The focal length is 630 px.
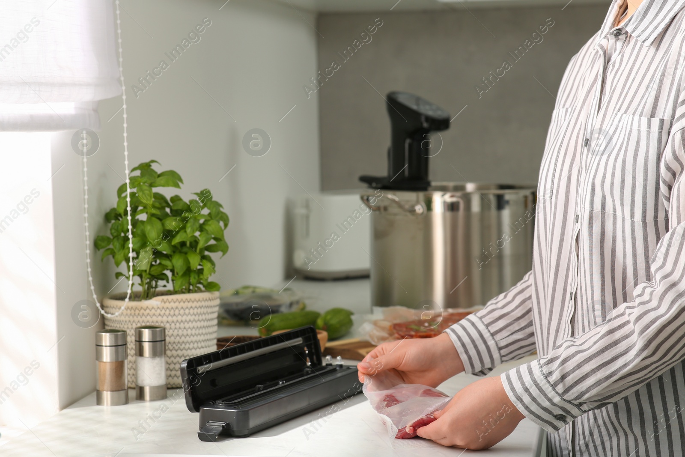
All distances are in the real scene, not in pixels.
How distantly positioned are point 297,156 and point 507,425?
1.93 meters

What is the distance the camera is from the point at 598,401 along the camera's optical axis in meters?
0.55

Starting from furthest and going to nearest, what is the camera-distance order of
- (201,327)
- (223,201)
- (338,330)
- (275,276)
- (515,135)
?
(515,135) → (275,276) → (223,201) → (338,330) → (201,327)

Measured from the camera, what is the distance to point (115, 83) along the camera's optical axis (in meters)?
0.85

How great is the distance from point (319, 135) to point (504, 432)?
2.34 metres

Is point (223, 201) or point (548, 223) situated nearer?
point (548, 223)

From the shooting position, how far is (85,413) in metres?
0.83

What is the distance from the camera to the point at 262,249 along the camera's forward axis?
1887 millimetres

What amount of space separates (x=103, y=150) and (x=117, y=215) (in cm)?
10

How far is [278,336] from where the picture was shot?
87 centimetres

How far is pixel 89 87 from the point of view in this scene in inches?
31.3

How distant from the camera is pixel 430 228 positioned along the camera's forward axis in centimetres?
127

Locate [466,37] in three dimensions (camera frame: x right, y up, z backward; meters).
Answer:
(0.55, 0.85, -2.79)

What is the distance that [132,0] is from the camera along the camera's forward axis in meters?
1.08

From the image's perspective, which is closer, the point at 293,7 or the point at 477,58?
the point at 293,7

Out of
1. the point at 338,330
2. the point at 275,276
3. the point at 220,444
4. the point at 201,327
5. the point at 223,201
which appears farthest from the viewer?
the point at 275,276

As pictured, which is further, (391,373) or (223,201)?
(223,201)

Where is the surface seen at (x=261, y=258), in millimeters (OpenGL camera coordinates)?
(-242, -88, -1876)

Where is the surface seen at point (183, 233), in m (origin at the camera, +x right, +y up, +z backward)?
(-0.24, -0.01, -0.94)

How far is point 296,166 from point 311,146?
32 centimetres

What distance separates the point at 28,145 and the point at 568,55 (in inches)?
97.7

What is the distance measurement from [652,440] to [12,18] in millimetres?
818

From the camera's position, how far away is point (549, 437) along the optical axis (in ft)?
2.52
